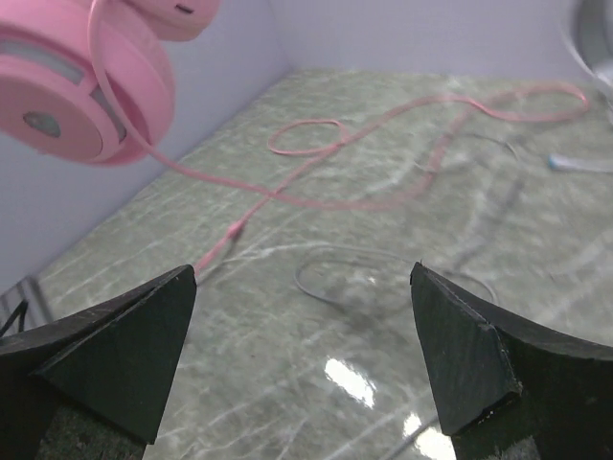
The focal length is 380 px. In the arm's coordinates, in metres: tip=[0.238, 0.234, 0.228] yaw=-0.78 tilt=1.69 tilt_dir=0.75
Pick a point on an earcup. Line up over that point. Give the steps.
Earcup: at (175, 19)
Where the gripper would land: (406, 446)
Error right in the picture ≈ -0.042 m
Error up in the picture ≈ 0.122 m
Picture right, in the arm's axes = (cos(yaw), sin(yaw)) = (cos(-0.78), sin(-0.78)) = (0.711, -0.703)
Picture up, in the arm's axes = (-sin(yaw), cos(yaw)) = (0.703, 0.711)
Move = error right * picture right + error up * picture up = -0.042 * (0.711, -0.703) + 0.122 * (0.703, 0.711) = (0.056, 0.116) m
New position = tip + move = (0.238, 0.234) + (0.056, 0.116) = (0.294, 0.350) m
Distance to move = sqrt(0.056^2 + 0.116^2) = 0.129 m
Lined up before moving (within 0.02 m)? 0.129 >= 0.02, so no
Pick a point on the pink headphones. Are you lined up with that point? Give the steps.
Pink headphones: at (79, 114)
Where the gripper would land: (406, 446)
Error right in the picture ≈ -0.080 m
Error up in the picture ≈ 0.061 m
Picture right, in the arm's axes = (cos(yaw), sin(yaw)) = (cos(-0.78), sin(-0.78)) = (0.711, -0.703)
Picture up, in the arm's axes = (-sin(yaw), cos(yaw)) = (0.703, 0.711)
Move = error right * picture right + error up * picture up = -0.080 * (0.711, -0.703) + 0.061 * (0.703, 0.711) = (-0.014, 0.100) m
New position = tip + move = (0.238, 0.234) + (-0.014, 0.100) = (0.224, 0.334) m
Distance to move = sqrt((-0.014)^2 + 0.100^2) = 0.101 m
Lined up (within 0.02 m)? 0.101 >= 0.02, so no
